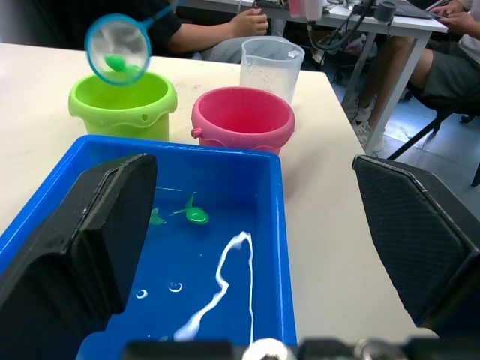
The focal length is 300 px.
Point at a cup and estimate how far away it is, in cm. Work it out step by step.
Position in the image: (279, 73)
Opposite edges: (241, 58), (298, 74)
Size in the image = sqrt((298 - 241)^2 + (74 - 58)^2) = 59 px
Physical size: about 8.8 cm
Distance = focal length * physical size / size in the image = 300 * 8.8 / 59 = 44.7 cm
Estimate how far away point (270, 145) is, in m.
0.284
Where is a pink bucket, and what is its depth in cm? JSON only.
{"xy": [242, 118], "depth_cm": 36.8}
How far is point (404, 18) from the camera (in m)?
0.984
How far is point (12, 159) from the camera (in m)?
0.361
